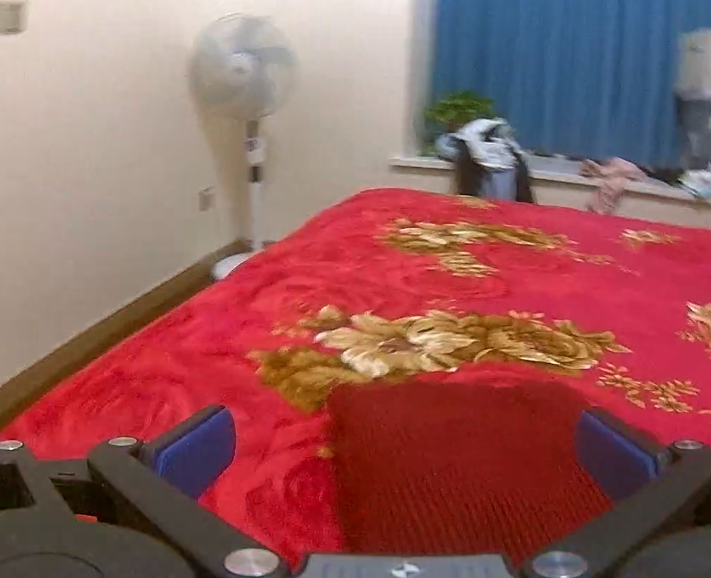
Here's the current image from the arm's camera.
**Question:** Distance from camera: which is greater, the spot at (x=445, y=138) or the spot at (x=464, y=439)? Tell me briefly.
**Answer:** The spot at (x=445, y=138) is more distant.

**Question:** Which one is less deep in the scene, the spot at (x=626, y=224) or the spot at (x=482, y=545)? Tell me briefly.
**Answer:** The spot at (x=482, y=545) is closer to the camera.

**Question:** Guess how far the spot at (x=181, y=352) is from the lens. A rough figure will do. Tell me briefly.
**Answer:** Estimated at 67 cm.

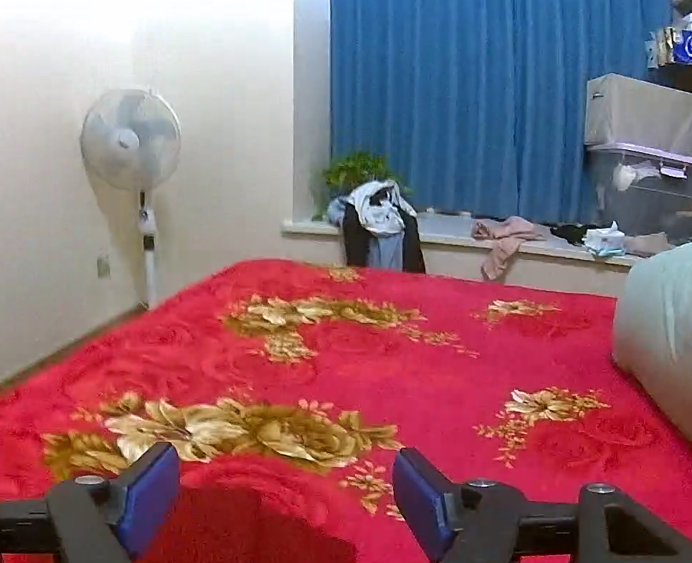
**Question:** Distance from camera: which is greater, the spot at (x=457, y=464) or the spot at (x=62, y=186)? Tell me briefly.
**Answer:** The spot at (x=62, y=186) is more distant.

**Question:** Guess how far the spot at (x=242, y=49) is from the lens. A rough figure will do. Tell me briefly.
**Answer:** Estimated at 210 cm.

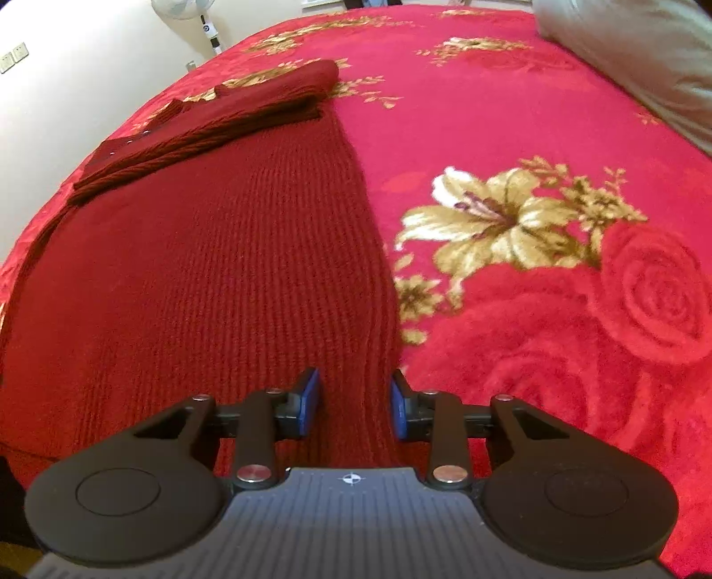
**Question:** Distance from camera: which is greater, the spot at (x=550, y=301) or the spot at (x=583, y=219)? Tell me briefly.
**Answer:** The spot at (x=583, y=219) is more distant.

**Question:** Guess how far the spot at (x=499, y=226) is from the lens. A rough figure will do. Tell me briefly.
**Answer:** Estimated at 21 cm.

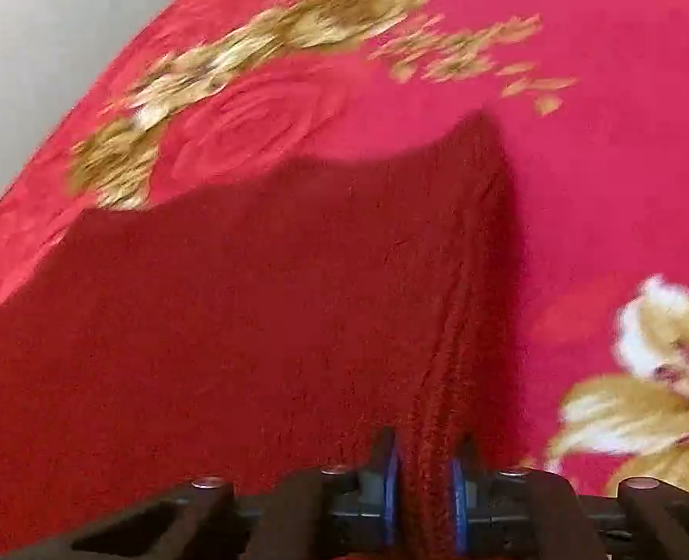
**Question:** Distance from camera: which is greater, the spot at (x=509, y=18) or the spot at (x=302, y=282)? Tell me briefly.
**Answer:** The spot at (x=509, y=18) is more distant.

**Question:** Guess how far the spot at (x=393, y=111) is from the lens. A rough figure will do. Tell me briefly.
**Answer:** Estimated at 41 cm.

